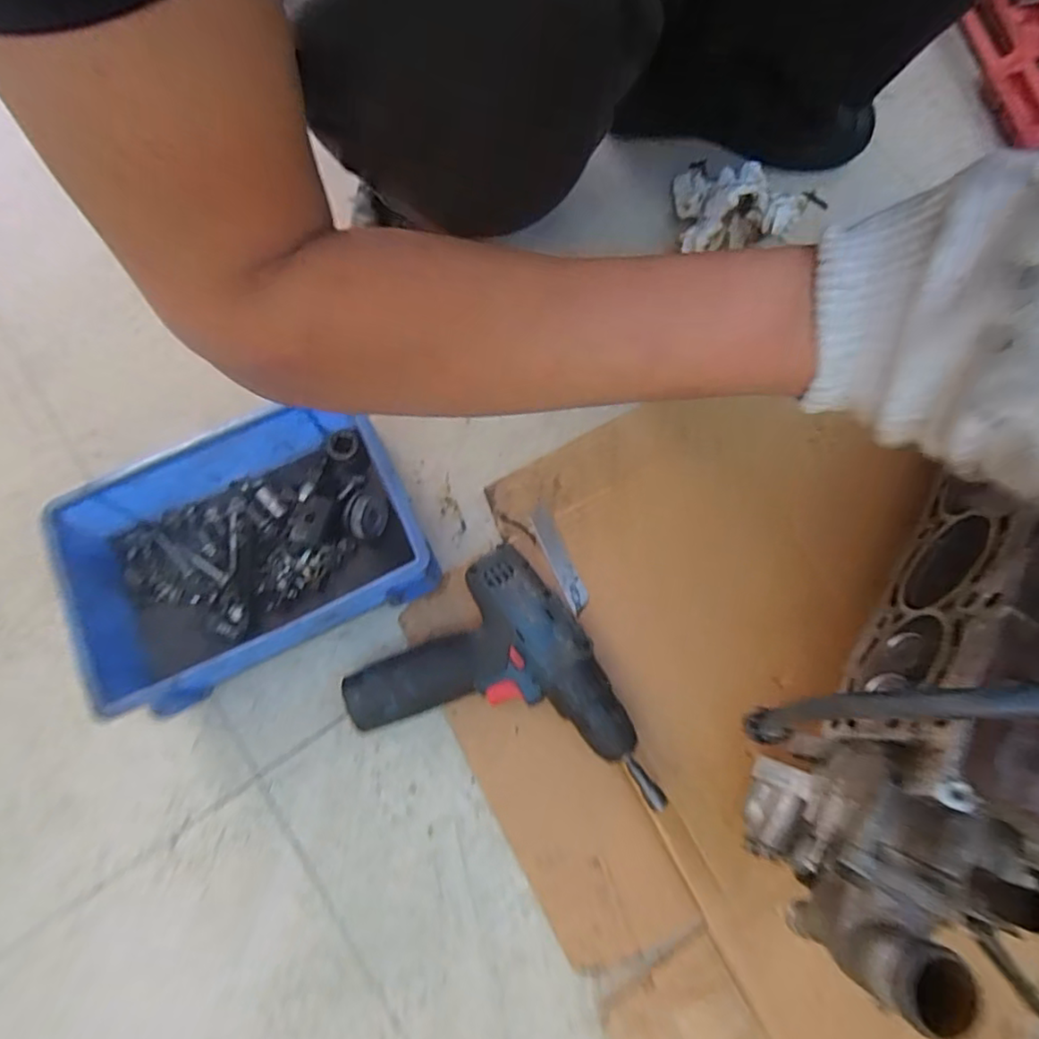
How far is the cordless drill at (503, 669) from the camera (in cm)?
47.2
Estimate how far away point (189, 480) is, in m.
0.439
